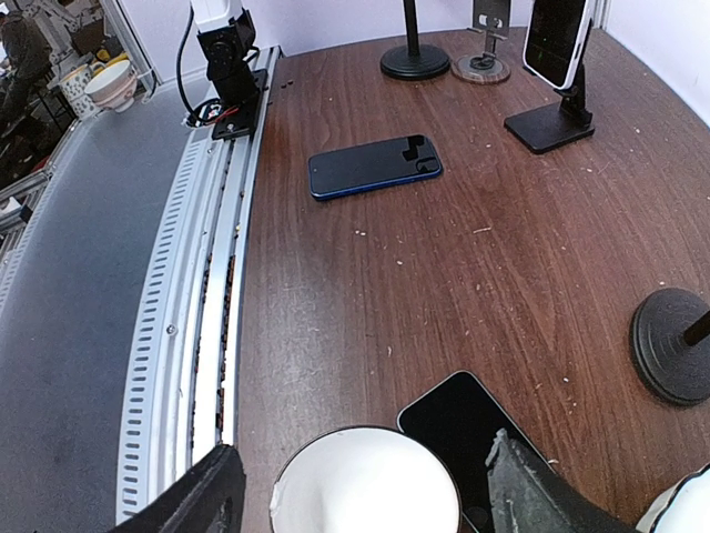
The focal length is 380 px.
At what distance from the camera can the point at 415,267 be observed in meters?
0.344

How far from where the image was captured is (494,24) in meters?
0.461

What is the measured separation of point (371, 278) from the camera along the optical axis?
34.6 centimetres

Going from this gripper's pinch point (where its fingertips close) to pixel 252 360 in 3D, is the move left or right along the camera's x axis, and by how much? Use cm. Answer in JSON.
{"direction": "left", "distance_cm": 9.7}

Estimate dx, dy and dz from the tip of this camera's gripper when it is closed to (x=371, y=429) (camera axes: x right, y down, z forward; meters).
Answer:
(0.005, 0.045, 0.121)

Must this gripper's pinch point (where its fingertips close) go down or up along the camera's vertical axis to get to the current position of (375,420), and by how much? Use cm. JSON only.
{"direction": "down", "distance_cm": 6.6}

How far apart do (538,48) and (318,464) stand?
17.54 inches

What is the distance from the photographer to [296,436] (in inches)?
10.84

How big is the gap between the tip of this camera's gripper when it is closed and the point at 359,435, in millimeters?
129

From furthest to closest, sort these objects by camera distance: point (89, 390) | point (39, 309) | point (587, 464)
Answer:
point (39, 309) → point (89, 390) → point (587, 464)

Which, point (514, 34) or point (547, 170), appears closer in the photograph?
point (547, 170)

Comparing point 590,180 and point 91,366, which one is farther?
point 590,180

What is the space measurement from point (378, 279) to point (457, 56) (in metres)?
0.443

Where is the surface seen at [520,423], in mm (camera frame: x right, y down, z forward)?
(123, 122, 253)

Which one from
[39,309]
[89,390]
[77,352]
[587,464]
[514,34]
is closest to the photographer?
[587,464]

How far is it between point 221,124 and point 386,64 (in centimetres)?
27.2

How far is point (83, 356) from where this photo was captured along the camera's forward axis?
13.39 inches

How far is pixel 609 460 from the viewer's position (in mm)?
220

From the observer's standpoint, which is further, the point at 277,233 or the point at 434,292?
the point at 277,233

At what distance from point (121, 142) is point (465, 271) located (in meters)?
0.641

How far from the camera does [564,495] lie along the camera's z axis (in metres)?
0.059

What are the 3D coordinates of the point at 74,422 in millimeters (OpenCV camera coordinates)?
(-305, 169, 298)

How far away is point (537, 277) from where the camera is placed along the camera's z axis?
318 mm

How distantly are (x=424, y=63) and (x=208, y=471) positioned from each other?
0.590 meters

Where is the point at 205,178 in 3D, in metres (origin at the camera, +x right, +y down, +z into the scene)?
(-0.206, -0.114, 0.466)

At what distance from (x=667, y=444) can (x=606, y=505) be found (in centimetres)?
7.5

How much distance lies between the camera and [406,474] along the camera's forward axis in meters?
0.195
